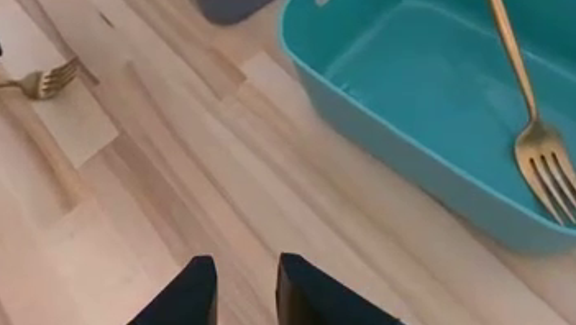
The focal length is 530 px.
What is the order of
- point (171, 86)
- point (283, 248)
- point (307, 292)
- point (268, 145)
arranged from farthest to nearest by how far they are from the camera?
point (171, 86), point (268, 145), point (283, 248), point (307, 292)

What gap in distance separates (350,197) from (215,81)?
13.1 centimetres

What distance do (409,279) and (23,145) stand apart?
0.289 meters

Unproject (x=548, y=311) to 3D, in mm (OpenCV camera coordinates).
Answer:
(134, 78, 298)

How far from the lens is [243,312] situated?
0.311 meters

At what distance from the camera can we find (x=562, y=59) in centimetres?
35.2

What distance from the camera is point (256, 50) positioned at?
0.396 metres

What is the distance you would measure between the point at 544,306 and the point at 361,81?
6.67 inches

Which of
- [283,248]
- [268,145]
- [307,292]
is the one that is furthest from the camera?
[268,145]

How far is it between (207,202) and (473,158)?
0.537 ft

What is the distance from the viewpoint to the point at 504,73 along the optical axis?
1.176 feet

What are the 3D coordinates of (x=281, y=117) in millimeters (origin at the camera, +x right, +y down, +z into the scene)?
(-6, -30, 368)

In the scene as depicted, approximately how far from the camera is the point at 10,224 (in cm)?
35.3

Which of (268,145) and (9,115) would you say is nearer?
(268,145)

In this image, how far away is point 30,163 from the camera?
37.3 cm

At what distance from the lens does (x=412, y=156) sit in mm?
282

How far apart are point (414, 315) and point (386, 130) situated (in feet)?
0.348

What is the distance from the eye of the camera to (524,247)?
29.3 cm

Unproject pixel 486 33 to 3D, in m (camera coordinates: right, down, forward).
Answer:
(0.126, -0.083, 0.371)

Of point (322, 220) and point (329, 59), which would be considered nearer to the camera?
point (322, 220)

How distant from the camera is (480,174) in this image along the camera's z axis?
13.08 inches

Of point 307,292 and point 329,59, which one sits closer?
point 307,292

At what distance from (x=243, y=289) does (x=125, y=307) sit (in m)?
0.076
